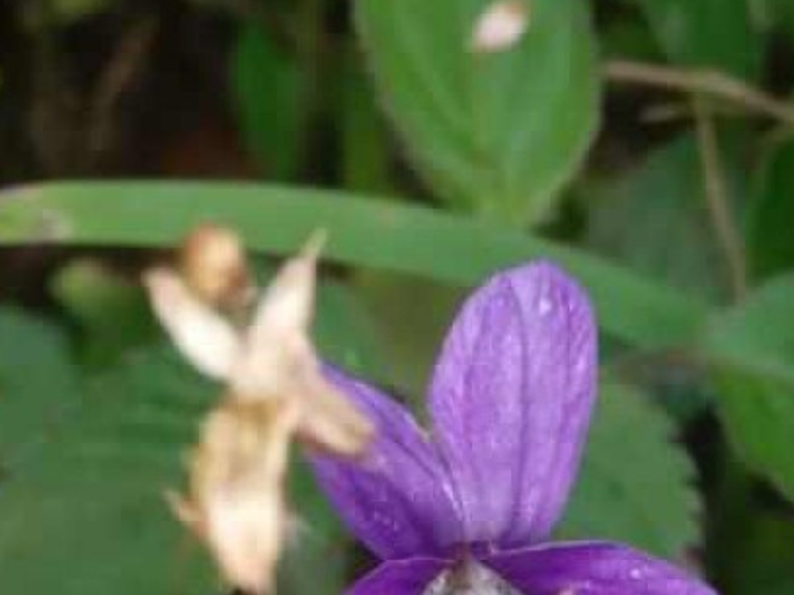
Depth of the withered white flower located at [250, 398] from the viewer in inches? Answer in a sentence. Looking through the camera, the withered white flower located at [250, 398] is about 4.8 inches away.
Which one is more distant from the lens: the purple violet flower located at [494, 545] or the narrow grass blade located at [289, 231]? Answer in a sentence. From the camera's viewpoint, the farther of the purple violet flower located at [494, 545] and the narrow grass blade located at [289, 231] is the narrow grass blade.
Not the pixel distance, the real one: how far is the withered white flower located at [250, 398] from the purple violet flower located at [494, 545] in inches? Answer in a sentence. The direct distance between the withered white flower located at [250, 398] and the purple violet flower located at [494, 545] works out to 1.4 inches.
